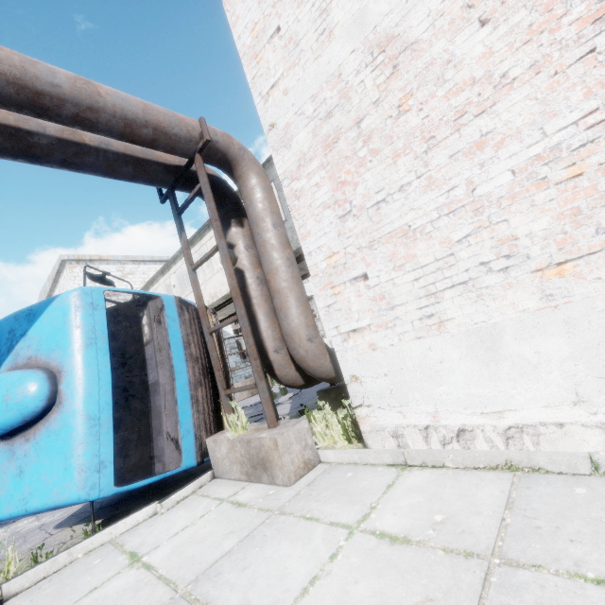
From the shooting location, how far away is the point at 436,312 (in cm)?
300

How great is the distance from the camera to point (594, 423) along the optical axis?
230 centimetres

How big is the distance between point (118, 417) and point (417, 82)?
664cm

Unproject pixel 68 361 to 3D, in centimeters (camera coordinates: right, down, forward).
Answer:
(-309, 78, 399)

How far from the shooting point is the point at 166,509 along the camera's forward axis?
3.94 m

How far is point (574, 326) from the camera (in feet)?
7.63

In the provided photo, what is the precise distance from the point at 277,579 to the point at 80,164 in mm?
5273

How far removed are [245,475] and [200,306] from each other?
2.58 metres

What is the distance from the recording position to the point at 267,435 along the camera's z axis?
3.72 meters

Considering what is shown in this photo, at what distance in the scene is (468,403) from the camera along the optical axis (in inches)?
113

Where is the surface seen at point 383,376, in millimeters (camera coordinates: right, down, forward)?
(924, 848, 3457)

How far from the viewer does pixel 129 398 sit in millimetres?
5566

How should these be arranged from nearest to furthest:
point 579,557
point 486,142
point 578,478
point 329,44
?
point 579,557
point 578,478
point 486,142
point 329,44

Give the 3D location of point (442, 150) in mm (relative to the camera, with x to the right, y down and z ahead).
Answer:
(1309, -1415, 2820)

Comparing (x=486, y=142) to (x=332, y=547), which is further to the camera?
(x=486, y=142)

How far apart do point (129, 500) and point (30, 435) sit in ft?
6.42

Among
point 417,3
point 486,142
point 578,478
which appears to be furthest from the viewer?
point 417,3

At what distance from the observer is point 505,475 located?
2484 millimetres

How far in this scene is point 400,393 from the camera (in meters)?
3.34

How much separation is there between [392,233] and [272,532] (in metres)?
3.11

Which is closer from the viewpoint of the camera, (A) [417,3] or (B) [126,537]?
(A) [417,3]

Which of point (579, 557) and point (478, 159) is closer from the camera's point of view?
point (579, 557)

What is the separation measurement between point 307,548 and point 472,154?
3547mm
